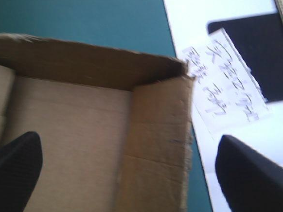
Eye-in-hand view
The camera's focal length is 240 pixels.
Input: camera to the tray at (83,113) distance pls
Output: 12.6 in
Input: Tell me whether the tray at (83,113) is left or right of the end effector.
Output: left
